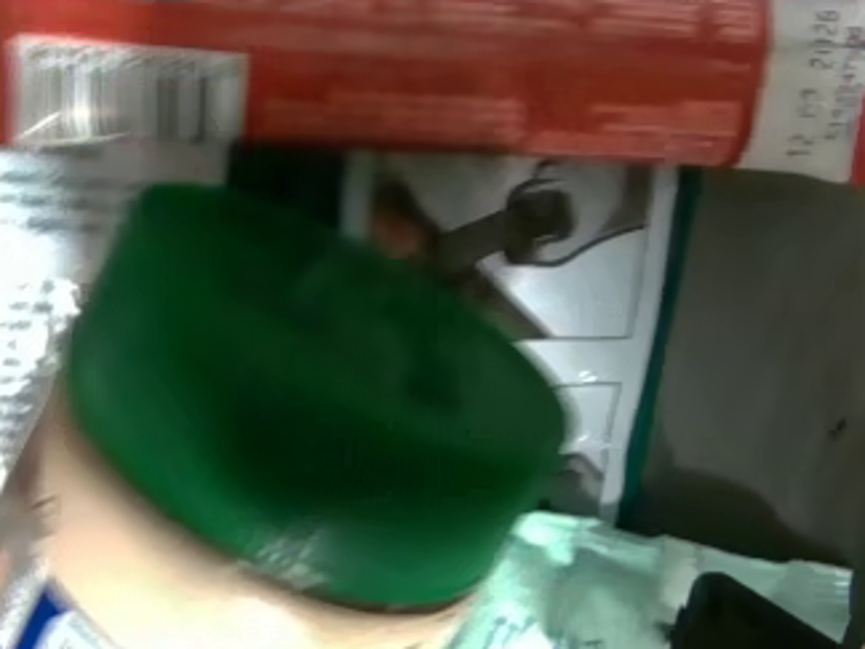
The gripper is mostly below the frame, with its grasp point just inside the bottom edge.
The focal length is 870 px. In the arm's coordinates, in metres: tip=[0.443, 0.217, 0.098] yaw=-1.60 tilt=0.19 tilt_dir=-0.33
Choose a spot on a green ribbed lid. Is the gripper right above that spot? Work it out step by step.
Green ribbed lid: at (319, 415)
Where the gripper would land: (321, 618)
Error right in the picture: about -0.001 m
Error up in the picture: about 0.023 m
Picture right, in the arm's axes = (cos(yaw), sin(yaw)) = (cos(-1.60), sin(-1.60)) = (-0.029, -1.000)
Picture up, in the arm's axes = (-sin(yaw), cos(yaw)) = (1.000, -0.029)
Move = error right * picture right + error up * picture up = -0.001 * (-0.029, -1.000) + 0.023 * (1.000, -0.029) = (0.023, 0.000) m
New position = tip + move = (0.443, 0.217) + (0.023, 0.000) = (0.466, 0.217) m
Length of the move = sqrt(0.023^2 + 0.000^2) = 0.023 m
Lined up (within 0.02 m)? 0.023 >= 0.02, so no
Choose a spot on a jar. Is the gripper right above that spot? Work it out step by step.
Jar: at (284, 468)
Where the gripper would land: (321, 618)
Error right in the picture: about -0.005 m
Error up in the picture: about 0.018 m
Picture right, in the arm's axes = (cos(yaw), sin(yaw)) = (cos(-1.60), sin(-1.60)) = (-0.029, -1.000)
Picture up, in the arm's axes = (-sin(yaw), cos(yaw)) = (1.000, -0.029)
Move = error right * picture right + error up * picture up = -0.005 * (-0.029, -1.000) + 0.018 * (1.000, -0.029) = (0.018, 0.004) m
New position = tip + move = (0.443, 0.217) + (0.018, 0.004) = (0.461, 0.221) m
Length of the move = sqrt(0.018^2 + 0.004^2) = 0.018 m
Lined up (within 0.02 m)? 0.018 < 0.02, so yes
